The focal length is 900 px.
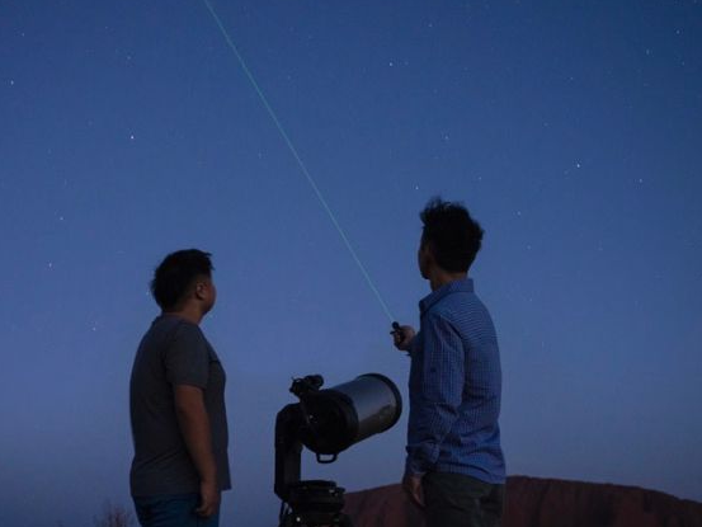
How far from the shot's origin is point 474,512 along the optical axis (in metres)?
3.47

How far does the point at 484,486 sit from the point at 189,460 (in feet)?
3.81

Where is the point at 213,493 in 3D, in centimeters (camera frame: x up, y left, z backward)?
(-89, 53, -342)

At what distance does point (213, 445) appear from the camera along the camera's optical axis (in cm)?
360

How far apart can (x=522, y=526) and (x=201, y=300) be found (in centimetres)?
5532

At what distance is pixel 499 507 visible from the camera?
376 cm

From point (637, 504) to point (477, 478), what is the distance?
6051 cm

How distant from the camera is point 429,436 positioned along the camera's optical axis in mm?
3497

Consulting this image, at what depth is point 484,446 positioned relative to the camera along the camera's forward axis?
3605 mm

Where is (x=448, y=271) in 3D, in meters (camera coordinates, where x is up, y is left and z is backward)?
(-0.04, -0.42, -3.91)

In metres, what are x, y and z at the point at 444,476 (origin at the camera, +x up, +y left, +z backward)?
(-0.83, -0.36, -3.48)

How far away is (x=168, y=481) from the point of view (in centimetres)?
345

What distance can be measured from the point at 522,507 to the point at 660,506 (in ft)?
30.7

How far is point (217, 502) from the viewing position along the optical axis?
11.4 feet

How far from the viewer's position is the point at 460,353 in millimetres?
3598

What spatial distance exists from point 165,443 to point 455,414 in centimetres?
115

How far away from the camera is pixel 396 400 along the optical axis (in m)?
3.84

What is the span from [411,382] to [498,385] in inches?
13.9
